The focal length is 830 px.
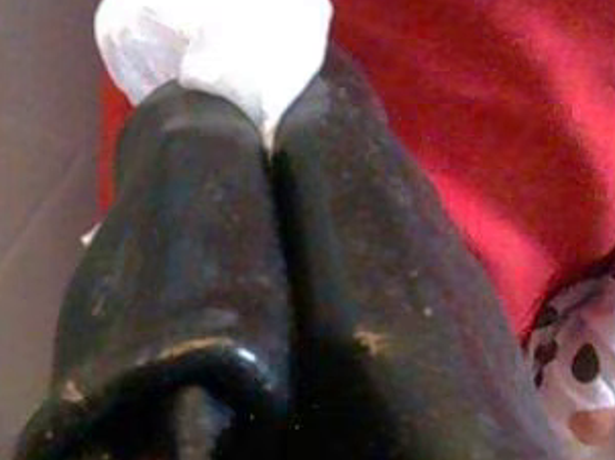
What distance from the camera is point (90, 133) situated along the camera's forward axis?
15.14 inches

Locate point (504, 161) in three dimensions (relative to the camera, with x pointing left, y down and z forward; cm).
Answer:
(-5.2, -1.8, 22.8)

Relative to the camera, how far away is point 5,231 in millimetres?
394

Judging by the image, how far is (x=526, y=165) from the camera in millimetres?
231

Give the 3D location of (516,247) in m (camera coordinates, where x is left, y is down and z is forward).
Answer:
(-0.063, 0.006, 0.261)

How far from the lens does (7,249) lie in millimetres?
403

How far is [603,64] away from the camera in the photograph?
8.06 inches

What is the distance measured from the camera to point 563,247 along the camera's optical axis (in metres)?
0.275

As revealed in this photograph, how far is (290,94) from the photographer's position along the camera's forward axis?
8.2 cm

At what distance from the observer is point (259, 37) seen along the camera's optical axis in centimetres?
8.2

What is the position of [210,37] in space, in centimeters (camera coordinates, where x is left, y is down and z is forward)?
(1.0, -1.9, 8.1)

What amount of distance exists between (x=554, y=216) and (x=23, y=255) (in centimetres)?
27.0

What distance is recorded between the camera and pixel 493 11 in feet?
0.623
